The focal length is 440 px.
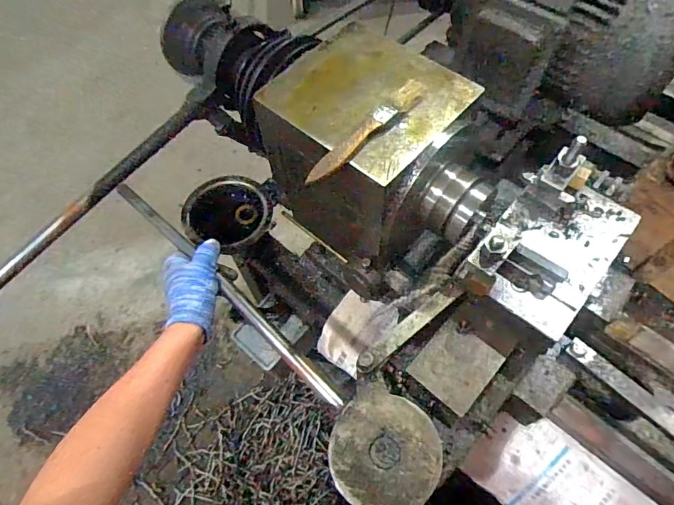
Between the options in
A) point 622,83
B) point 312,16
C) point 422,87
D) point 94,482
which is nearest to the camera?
point 94,482

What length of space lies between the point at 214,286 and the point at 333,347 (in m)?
0.22

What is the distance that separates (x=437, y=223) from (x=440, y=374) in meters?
0.15

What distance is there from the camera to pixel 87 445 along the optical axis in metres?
0.37

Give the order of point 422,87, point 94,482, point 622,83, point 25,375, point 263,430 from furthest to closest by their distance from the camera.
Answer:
point 25,375
point 263,430
point 622,83
point 422,87
point 94,482

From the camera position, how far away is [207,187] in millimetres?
687

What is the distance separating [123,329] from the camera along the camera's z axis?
1.41 meters

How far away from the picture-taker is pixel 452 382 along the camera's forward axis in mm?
434

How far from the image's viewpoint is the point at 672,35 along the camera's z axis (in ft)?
1.67

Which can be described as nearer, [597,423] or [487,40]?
[597,423]

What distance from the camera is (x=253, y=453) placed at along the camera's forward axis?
3.882 ft

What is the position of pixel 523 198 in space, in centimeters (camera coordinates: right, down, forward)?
(20.4, -5.9, 48.4)

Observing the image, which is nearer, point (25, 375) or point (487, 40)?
point (487, 40)

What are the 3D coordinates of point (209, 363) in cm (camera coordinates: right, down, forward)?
(-39.0, 34.1, 135.6)

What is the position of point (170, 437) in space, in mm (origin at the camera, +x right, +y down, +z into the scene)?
(-468, 521, 1245)

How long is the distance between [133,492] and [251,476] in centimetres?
31.3

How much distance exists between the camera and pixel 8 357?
52.34 inches

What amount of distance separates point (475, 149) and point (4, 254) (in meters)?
0.61

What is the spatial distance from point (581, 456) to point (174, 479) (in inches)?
41.57

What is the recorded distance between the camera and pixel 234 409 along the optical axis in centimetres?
126.9

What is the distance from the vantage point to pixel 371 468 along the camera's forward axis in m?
0.39

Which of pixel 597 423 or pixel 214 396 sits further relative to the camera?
pixel 214 396

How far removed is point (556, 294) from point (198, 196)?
1.673 feet
